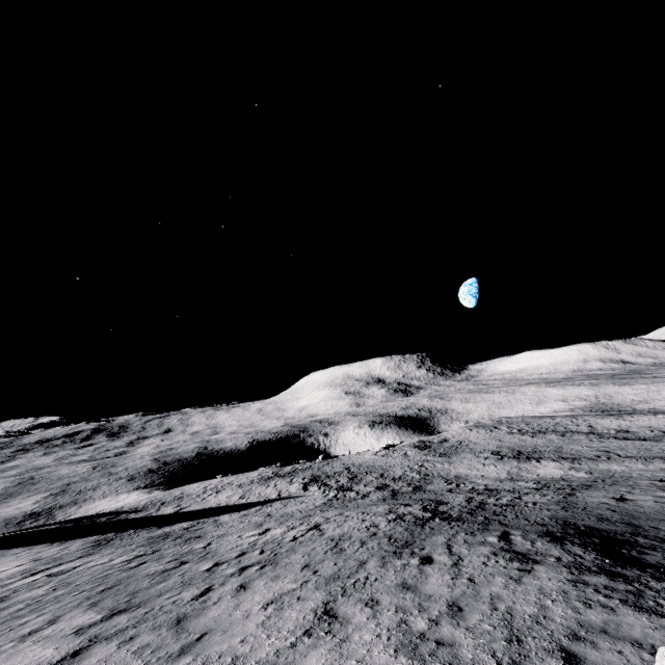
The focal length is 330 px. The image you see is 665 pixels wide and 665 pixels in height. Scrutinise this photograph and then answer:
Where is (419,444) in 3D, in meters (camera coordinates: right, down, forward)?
(14.53, 18.71, 55.69)

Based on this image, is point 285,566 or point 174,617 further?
point 285,566

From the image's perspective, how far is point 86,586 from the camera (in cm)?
1278

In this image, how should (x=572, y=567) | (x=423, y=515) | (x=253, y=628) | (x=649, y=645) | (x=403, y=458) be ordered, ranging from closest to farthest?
(x=649, y=645)
(x=253, y=628)
(x=572, y=567)
(x=423, y=515)
(x=403, y=458)

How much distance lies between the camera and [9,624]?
1016cm

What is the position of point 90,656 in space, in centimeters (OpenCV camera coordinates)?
(-534, 716, 736)

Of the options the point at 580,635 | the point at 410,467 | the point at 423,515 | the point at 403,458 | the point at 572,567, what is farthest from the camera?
the point at 403,458

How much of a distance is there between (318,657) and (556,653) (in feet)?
13.1

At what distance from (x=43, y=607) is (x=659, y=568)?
1827cm

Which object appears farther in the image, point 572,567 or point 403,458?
point 403,458

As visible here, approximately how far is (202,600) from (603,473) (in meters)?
30.0

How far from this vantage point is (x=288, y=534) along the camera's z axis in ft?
54.2

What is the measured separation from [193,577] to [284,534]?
18.3 feet

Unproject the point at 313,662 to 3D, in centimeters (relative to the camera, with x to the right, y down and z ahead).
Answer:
(-34, 589, 594)

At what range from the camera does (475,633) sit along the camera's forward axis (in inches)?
242

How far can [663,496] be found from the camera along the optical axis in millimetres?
15945

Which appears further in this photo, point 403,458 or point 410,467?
point 403,458

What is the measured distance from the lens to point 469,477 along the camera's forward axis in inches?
1219

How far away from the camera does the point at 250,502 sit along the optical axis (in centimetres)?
3247

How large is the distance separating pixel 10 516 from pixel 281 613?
334ft

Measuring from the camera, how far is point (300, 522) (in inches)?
774

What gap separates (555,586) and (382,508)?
47.5 ft

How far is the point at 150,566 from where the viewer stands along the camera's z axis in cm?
1427
